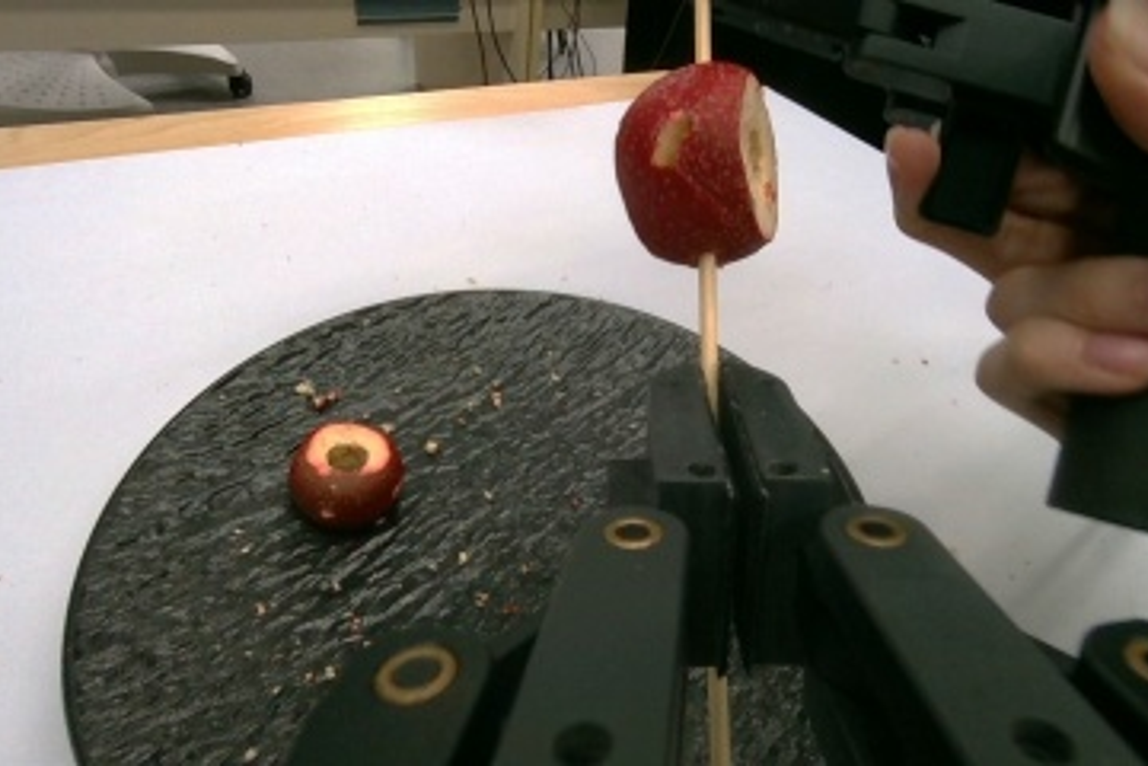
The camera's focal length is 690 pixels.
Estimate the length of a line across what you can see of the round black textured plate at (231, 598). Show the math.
Real size ≈ 19.9 cm
Edges: (66, 678), (667, 322)
Size in pixels = √((667 − 66)² + (678 − 322)²) = 699 px
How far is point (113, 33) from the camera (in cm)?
116.4
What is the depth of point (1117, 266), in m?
0.124
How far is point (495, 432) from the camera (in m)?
0.230
